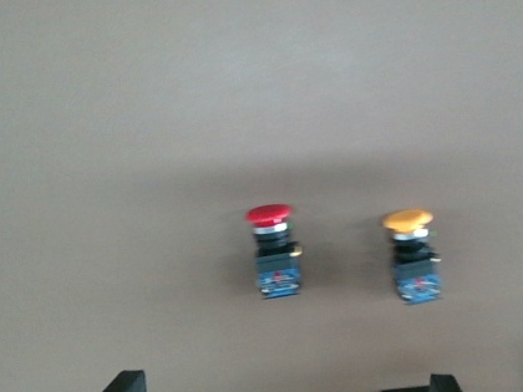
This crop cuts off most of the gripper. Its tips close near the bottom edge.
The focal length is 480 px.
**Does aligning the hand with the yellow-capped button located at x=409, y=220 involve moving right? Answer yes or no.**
yes

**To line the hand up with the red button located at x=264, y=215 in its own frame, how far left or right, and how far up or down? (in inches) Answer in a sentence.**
The alignment correction needed for the red button located at x=264, y=215 in the end effector's frame is 1.5 inches to the left and 1.0 inches up.

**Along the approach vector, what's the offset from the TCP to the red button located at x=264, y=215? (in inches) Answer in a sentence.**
Ignoring sideways offset, the red button located at x=264, y=215 is ahead of the fingertips along the gripper's pointing direction by 10.1 inches.

